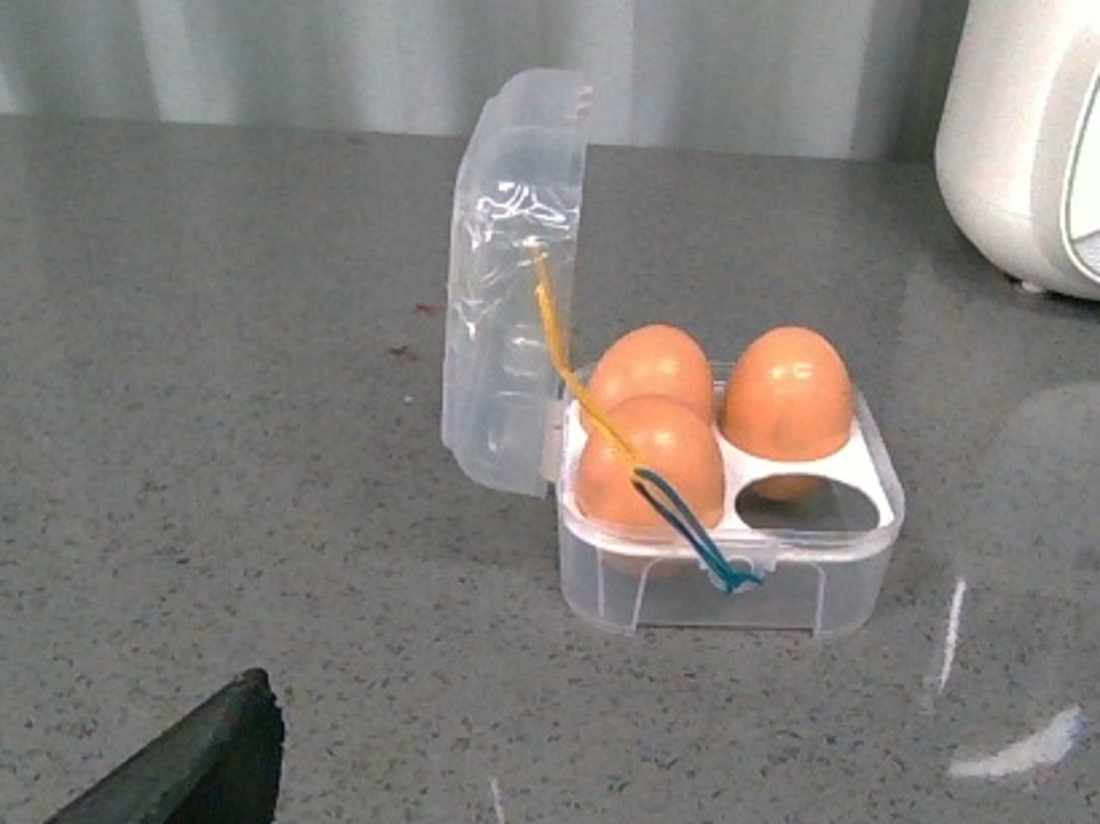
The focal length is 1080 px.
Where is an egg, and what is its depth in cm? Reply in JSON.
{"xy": [655, 361], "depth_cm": 32.4}
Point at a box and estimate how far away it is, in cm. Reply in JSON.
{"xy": [816, 551], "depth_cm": 28.9}
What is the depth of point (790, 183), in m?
0.688
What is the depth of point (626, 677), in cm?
29.0
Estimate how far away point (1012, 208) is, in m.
0.504
